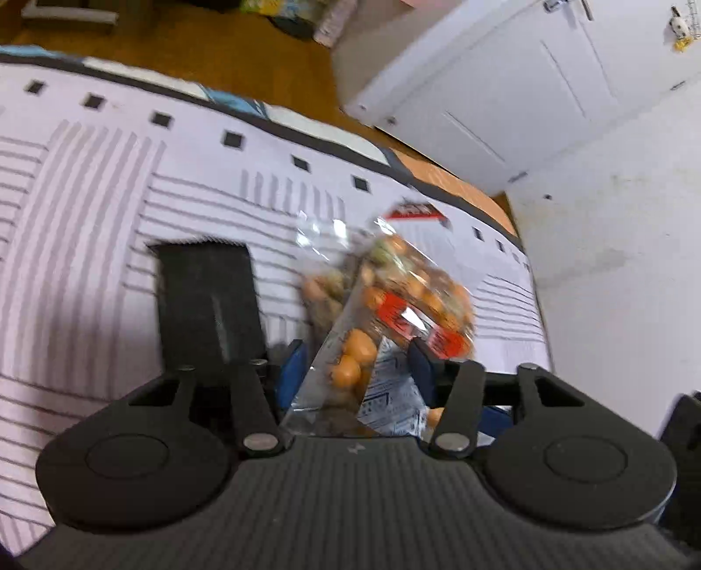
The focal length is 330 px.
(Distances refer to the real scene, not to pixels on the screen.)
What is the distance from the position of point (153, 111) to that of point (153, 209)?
0.079 m

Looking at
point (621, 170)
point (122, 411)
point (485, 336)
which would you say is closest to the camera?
point (122, 411)

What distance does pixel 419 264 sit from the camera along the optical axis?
18.8cm

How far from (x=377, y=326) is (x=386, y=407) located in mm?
39

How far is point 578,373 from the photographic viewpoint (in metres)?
1.154

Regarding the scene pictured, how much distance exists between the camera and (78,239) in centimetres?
11.7

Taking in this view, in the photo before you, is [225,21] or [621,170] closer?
[225,21]

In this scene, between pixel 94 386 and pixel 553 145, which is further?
pixel 553 145

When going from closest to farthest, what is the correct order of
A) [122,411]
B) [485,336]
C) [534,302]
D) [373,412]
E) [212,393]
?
[122,411], [212,393], [373,412], [485,336], [534,302]

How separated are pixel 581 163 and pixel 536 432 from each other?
1.647 meters

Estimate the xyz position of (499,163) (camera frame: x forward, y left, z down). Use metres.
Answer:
(1.373, -0.679, -0.506)

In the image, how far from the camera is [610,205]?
110.2cm

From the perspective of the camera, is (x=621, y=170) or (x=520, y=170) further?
(x=520, y=170)

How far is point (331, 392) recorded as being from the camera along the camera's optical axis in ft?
0.423

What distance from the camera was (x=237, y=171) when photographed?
19.3 cm

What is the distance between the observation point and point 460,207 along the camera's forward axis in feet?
1.164

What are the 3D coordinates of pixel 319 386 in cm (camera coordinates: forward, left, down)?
(12.9, 1.5, 4.8)

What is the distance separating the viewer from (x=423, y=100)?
1035 mm

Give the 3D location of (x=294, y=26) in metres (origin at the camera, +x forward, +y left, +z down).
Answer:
(1.084, 0.254, -1.033)

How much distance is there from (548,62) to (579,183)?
25.18 inches

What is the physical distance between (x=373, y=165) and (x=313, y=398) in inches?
8.90

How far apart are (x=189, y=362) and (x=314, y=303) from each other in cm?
7.4

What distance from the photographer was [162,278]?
131mm
